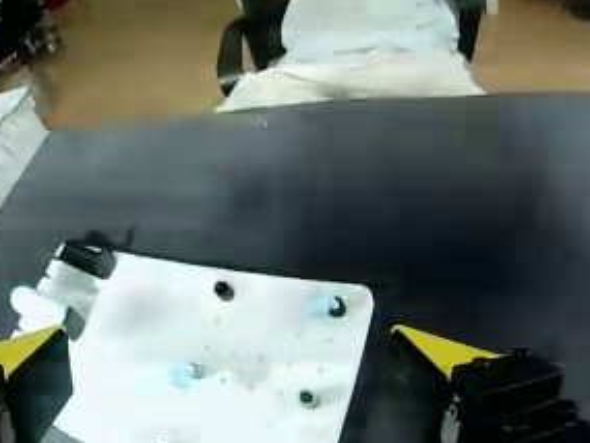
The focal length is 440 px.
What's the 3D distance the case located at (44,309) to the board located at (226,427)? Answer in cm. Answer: The distance is about 16.5 centimetres.
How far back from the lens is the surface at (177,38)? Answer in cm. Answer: I'd say 225.5 centimetres.
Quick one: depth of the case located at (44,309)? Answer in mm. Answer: It's about 291 millimetres away.
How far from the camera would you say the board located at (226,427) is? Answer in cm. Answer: Approximately 24.7 centimetres.
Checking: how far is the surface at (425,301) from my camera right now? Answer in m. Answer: Around 0.268 metres.
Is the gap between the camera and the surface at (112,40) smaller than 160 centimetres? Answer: No
